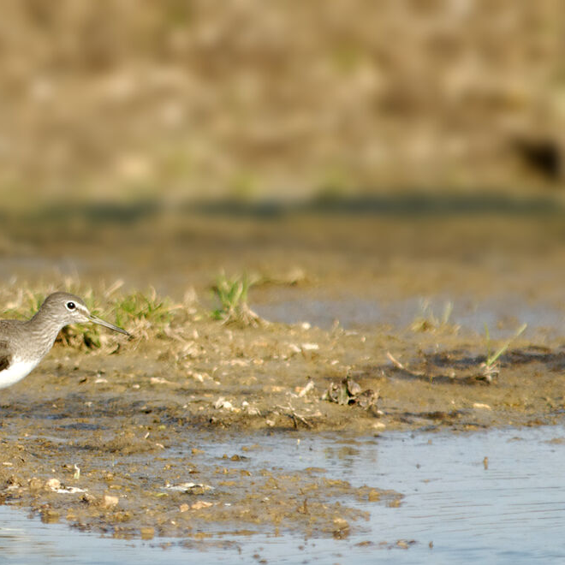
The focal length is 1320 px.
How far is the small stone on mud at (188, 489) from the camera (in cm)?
809.4
